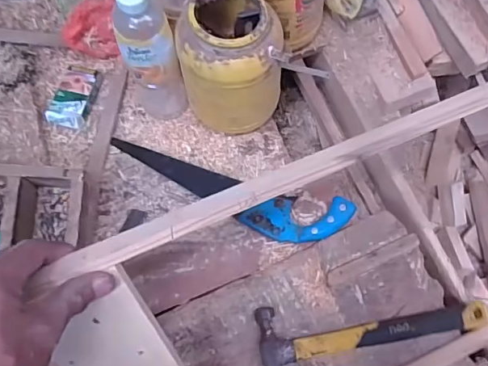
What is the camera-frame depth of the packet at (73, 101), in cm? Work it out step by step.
Edges: (87, 68), (61, 127)
Real size parallel to the image plane: about 11.1 cm
Apparent size = sqrt((87 - 61)^2 + (127 - 68)^2) = 64 px
Focal length: about 470 px
Distance from the camera = focal length * real size / apparent size = 470 * 11.1 / 64 = 81.5 cm
